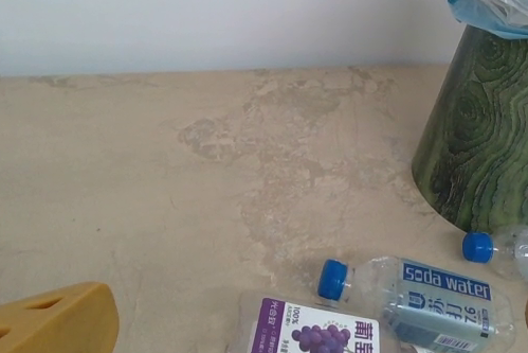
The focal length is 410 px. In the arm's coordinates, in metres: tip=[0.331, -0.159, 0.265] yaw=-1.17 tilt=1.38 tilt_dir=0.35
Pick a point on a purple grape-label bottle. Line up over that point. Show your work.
Purple grape-label bottle: pixel (319, 351)
Going straight down, the gripper lands: below the image
Gap right in the image ≈ 0.050 m
Gap up in the image ≈ 0.091 m
Image right, in the arm's axes = (cos(yaw), sin(yaw)) = (cos(-1.17), sin(-1.17)) = (0.390, -0.921)
Image up, in the arm's axes = (-sin(yaw), cos(yaw)) = (0.921, 0.390)
Move = gap right × image right + gap up × image up = 0.050 × (0.390, -0.921) + 0.091 × (0.921, 0.390) = (0.103, -0.011) m
New position = tip + move = (0.331, -0.159) + (0.103, -0.011) = (0.434, -0.170) m
Length of the move = √(0.103² + (-0.011)²) = 0.104 m
Lined up before moving (within 0.02 m)? 0.104 ≥ 0.02, so no
